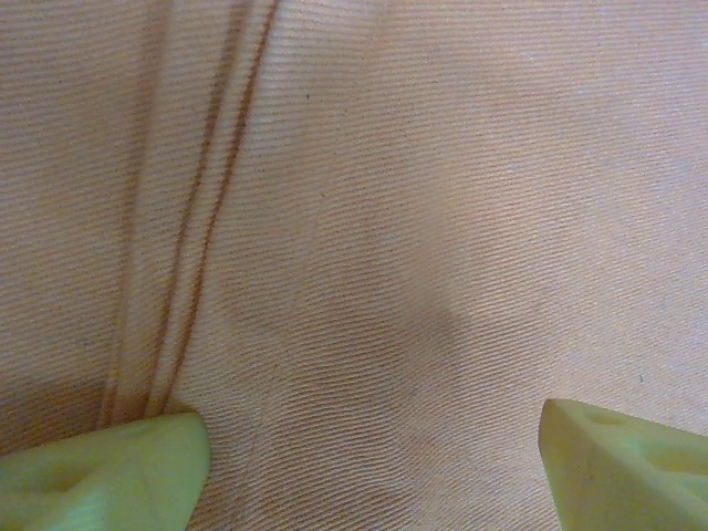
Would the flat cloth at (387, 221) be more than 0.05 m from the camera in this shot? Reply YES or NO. YES
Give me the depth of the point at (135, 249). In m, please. 0.090 m
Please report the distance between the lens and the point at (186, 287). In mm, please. 93 mm
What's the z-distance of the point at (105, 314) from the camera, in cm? 8.9 cm
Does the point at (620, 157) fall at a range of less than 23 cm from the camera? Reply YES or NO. YES
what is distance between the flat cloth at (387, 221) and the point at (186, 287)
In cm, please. 5.0 cm
